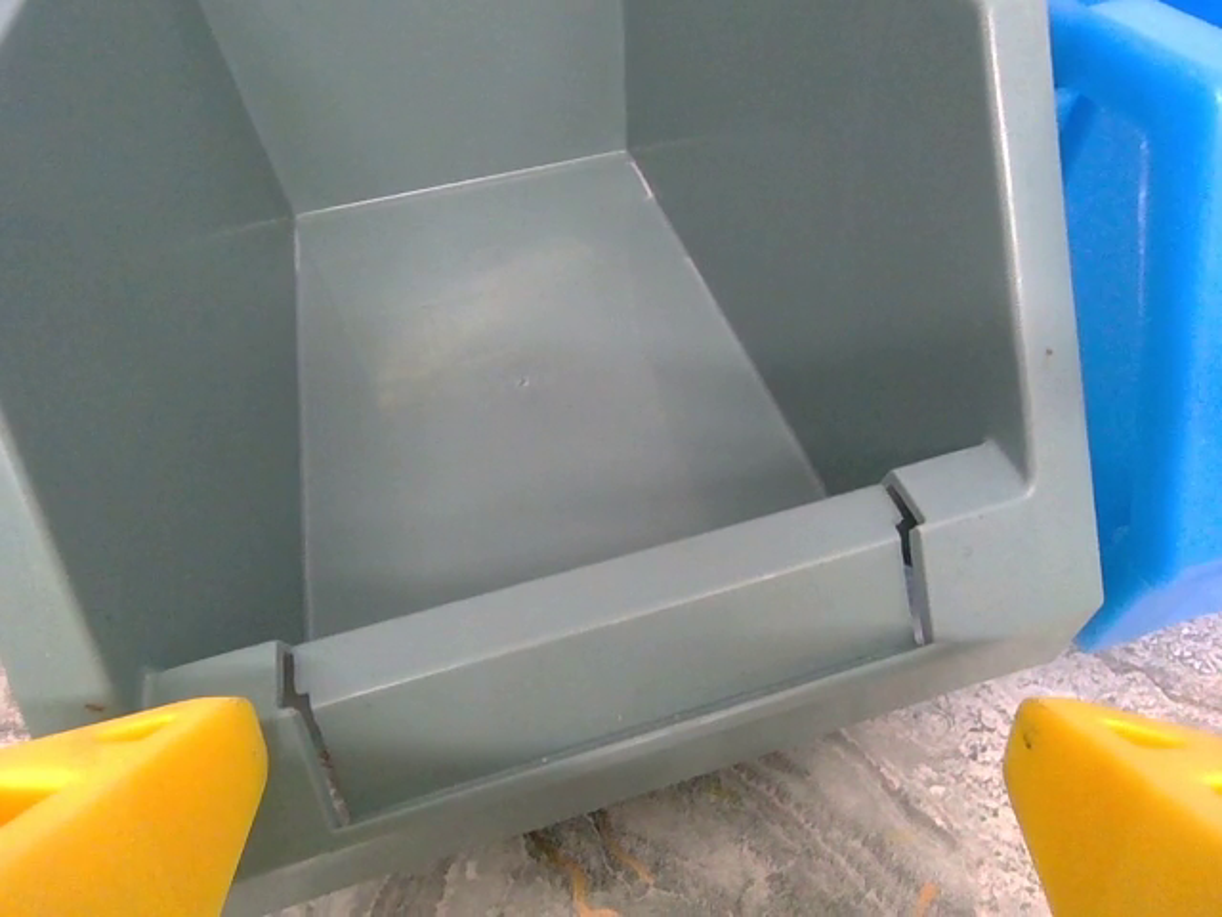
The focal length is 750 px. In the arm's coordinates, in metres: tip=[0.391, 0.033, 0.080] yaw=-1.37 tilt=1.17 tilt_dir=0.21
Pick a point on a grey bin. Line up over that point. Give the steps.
Grey bin: at (611, 650)
Going straight down, the gripper lands at: (637, 812)
Offset right in the image ≈ -0.003 m
Offset up in the image ≈ 0.015 m
Image right, in the arm's axes = (cos(yaw), sin(yaw)) = (cos(-1.37), sin(-1.37)) = (0.199, -0.980)
Image up, in the arm's axes = (-sin(yaw), cos(yaw)) = (0.980, 0.199)
Move = offset right · image right + offset up · image up = -0.003 · (0.199, -0.980) + 0.015 · (0.980, 0.199) = (0.014, 0.006) m
Goal = tip + move = (0.391, 0.033) + (0.014, 0.006) = (0.405, 0.039) m
Distance to move = √(0.014² + 0.006²) = 0.015 m
Lined up before moving (within 0.02 m)? 0.015 < 0.02, so yes
